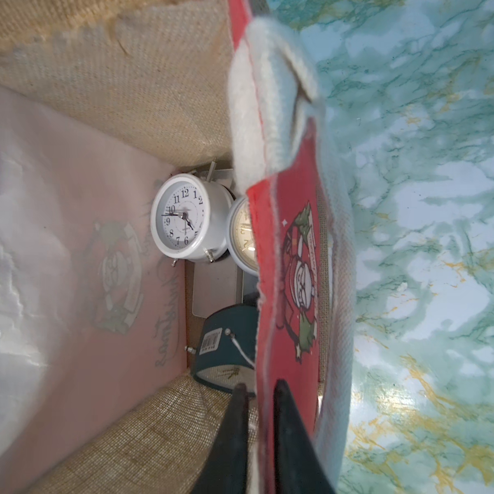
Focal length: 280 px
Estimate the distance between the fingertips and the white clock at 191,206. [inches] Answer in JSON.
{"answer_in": 8.5}
